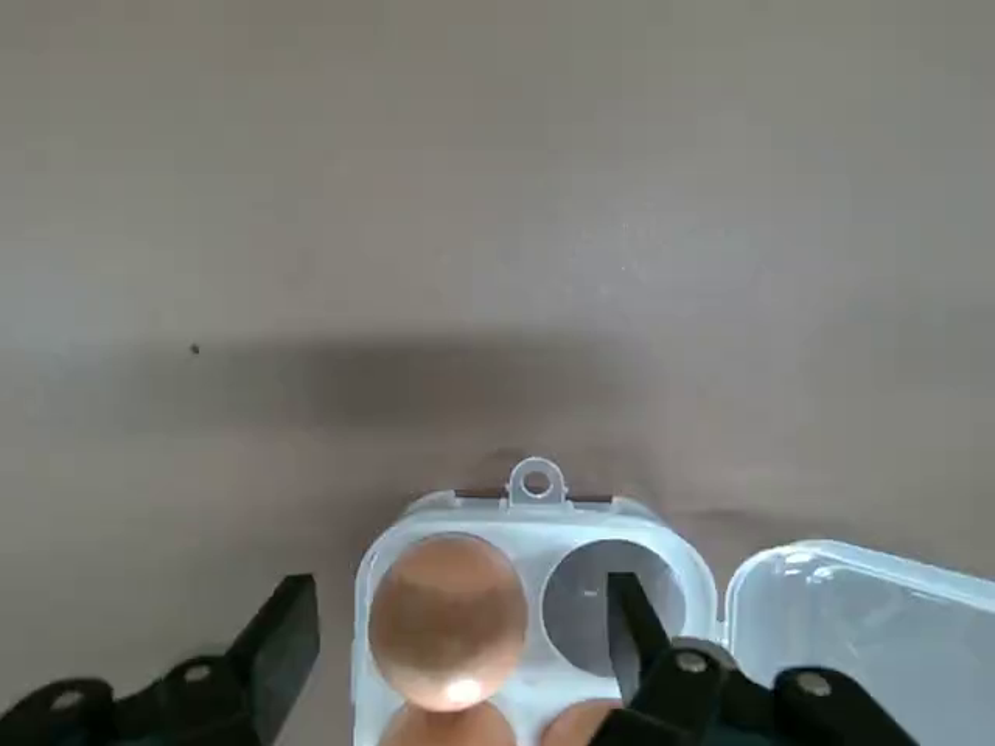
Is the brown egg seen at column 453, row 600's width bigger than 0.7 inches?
yes
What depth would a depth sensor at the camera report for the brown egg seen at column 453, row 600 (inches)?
6.2
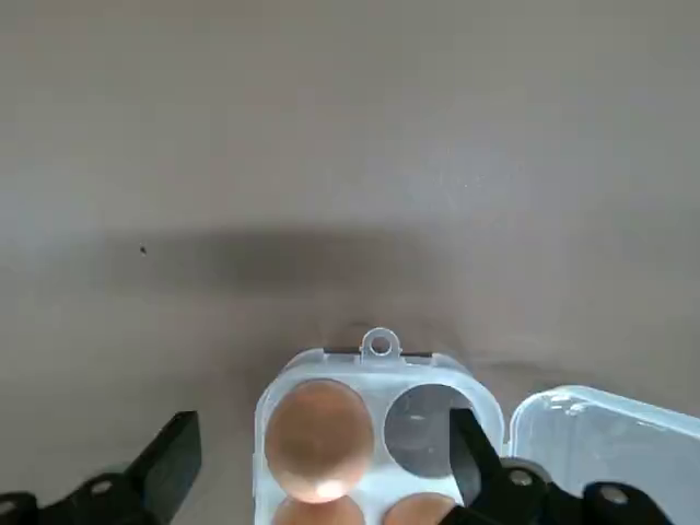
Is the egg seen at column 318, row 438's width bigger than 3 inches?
no
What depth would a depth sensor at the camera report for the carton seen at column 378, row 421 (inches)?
7.1
